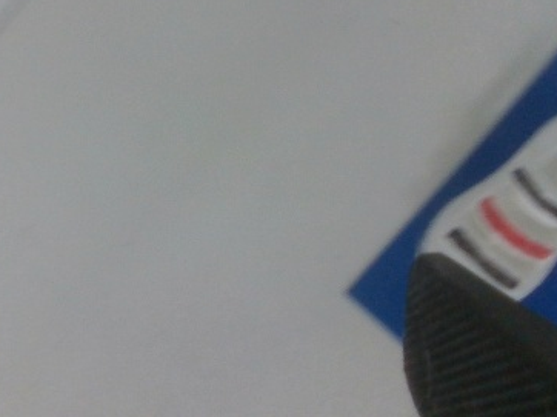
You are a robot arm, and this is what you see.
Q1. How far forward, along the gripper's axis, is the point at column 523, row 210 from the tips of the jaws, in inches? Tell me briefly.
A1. 8.5 inches forward.

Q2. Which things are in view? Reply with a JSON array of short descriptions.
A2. ["pale grey-white surface", "blue straight-edged item", "white rounded shape with black and red stripes", "dark ribbed gripper finger"]

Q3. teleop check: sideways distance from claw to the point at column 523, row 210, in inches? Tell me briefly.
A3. Looks like 6.8 inches to the right.

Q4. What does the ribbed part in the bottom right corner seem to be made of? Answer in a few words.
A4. Dark rubber or plastic

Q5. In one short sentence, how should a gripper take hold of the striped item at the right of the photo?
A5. Close on it slowly and gently, since it is blurry and its firmness is unclear.

